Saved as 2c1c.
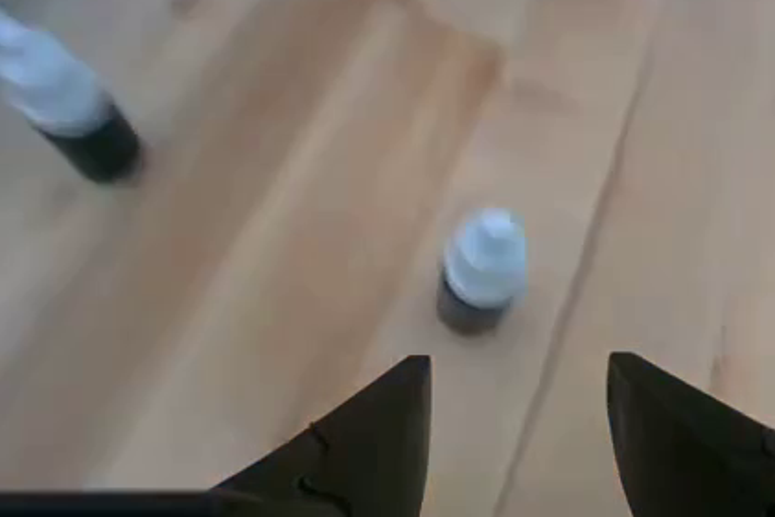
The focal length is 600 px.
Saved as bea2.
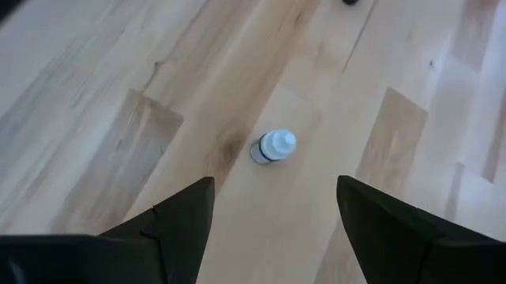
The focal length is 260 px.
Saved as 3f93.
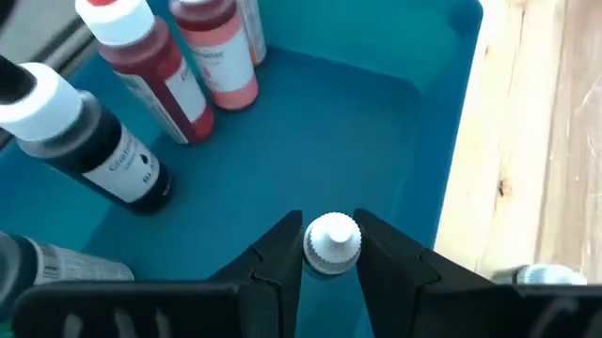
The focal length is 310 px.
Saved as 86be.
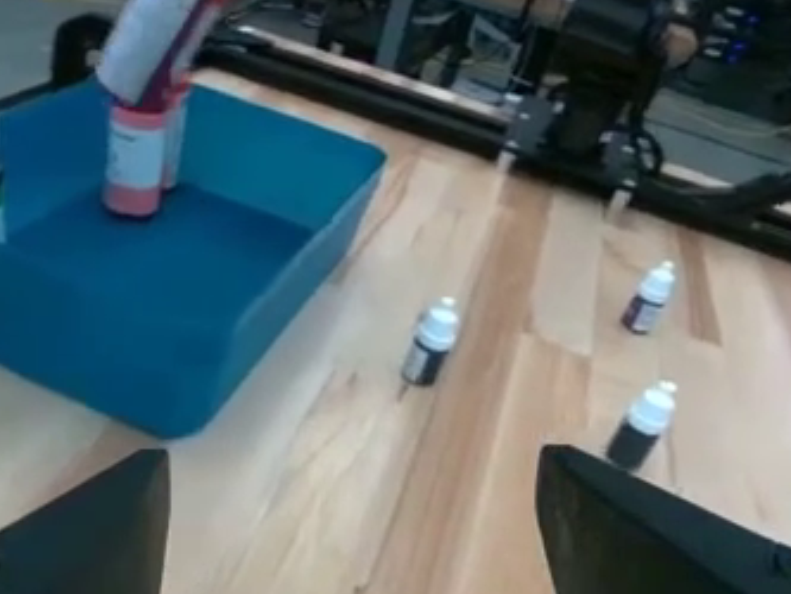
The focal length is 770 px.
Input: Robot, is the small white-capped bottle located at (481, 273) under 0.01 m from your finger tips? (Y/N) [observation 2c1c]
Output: N.
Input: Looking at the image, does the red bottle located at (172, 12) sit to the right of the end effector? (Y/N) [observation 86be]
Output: N.
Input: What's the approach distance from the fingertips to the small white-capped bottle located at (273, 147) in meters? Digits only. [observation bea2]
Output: 0.042
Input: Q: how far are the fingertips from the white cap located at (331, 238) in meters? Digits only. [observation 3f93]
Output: 0.026
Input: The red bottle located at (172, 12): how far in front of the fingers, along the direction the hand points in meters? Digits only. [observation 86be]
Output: 0.274
